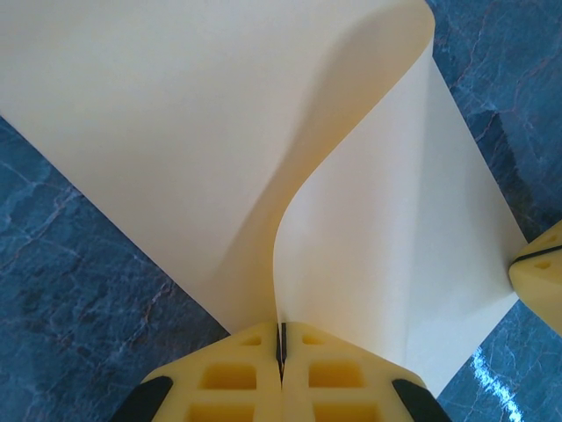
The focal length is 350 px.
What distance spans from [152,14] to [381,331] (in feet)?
0.344

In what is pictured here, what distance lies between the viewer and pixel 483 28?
10.6 cm

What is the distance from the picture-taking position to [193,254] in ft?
0.276

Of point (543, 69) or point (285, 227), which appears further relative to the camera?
point (543, 69)

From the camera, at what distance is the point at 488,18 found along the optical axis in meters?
0.106

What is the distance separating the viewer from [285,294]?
3.69 inches

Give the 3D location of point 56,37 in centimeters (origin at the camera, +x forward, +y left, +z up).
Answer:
(6.9, 4.4, 3.5)

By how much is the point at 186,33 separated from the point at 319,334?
2.97 inches

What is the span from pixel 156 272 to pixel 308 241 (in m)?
0.040

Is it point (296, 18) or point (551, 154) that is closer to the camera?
point (296, 18)

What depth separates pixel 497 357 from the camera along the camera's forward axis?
0.424ft

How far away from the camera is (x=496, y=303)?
12.5 cm

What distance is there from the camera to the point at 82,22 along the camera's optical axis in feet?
0.229

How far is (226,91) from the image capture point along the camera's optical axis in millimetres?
82

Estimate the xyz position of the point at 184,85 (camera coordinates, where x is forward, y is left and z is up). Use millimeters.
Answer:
(78, 21, 29)

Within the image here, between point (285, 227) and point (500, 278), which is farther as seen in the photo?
point (500, 278)

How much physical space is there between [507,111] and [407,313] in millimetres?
75

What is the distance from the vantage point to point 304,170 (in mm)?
91

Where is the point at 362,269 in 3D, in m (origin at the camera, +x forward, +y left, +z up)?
(0.101, -0.025, -0.017)

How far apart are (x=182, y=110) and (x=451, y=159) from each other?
8.3cm

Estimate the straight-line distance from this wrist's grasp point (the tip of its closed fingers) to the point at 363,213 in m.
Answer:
0.042

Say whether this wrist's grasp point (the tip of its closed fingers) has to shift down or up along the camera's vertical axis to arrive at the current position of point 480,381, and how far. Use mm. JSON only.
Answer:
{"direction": "down", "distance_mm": 29}

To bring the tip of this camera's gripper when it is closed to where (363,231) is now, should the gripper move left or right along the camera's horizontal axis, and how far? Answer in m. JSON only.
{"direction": "right", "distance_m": 0.024}

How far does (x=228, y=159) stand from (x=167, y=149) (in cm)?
1.4

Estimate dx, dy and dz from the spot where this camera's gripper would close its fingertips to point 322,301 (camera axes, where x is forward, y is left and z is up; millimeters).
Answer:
(4, -12, 9)
